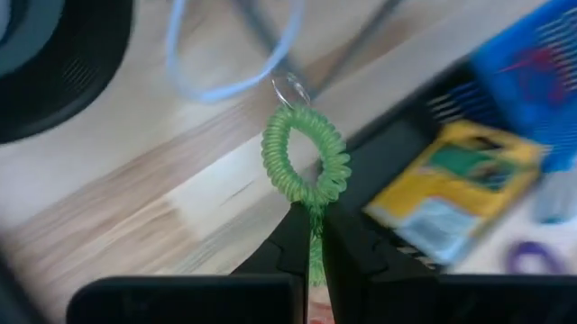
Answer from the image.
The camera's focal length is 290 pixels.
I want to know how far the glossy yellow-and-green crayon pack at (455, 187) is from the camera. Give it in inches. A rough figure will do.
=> 9 in.
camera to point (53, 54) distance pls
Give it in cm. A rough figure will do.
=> 20 cm.
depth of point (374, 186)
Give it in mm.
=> 247 mm.
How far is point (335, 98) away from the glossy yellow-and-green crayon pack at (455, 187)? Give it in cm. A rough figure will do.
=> 12 cm.
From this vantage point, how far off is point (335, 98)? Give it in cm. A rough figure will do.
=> 25 cm.
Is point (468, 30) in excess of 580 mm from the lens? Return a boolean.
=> False
